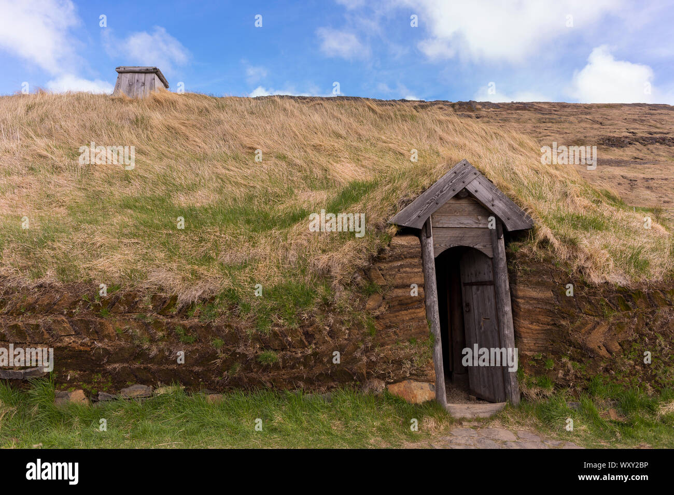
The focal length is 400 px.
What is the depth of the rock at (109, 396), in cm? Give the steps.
Opposite edges: (97, 396), (118, 396)
True span ≈ 28.1 cm
Span in the image = 118 - 97 = 21 px
Distance = focal length · true span / span in the image = 400 · 28.1 / 21 = 535.2 cm
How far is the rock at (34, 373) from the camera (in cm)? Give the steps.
Opposite edges: (23, 375), (47, 372)
True span ≈ 33.1 cm
Span in the image = √((47 - 23)² + (375 - 372)²) = 24 px
Distance = focal length · true span / span in the image = 400 · 33.1 / 24 = 551.7 cm
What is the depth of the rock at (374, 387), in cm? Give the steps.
Opposite edges: (362, 387), (385, 387)
True span ≈ 33.5 cm
Span in the image = 385 - 362 = 23 px
Distance = focal length · true span / span in the image = 400 · 33.5 / 23 = 582.6 cm
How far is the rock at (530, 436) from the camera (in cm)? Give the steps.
Opposite edges: (517, 437), (541, 438)
True span ≈ 32.1 cm
Span in the image = √((541 - 517)² + (438 - 437)²) = 24 px
Distance = focal length · true span / span in the image = 400 · 32.1 / 24 = 535.0 cm
